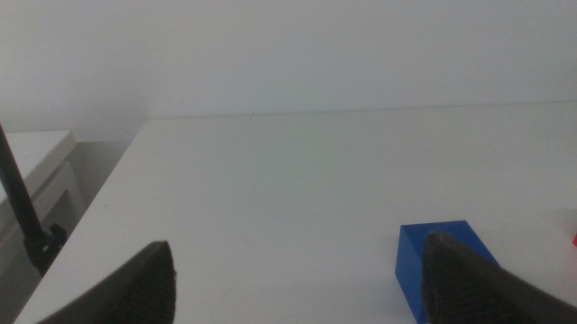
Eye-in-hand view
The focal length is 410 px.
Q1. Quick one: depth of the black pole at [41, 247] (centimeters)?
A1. 44.2 centimetres

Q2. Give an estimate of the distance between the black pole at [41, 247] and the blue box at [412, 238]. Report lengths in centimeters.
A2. 38.6 centimetres

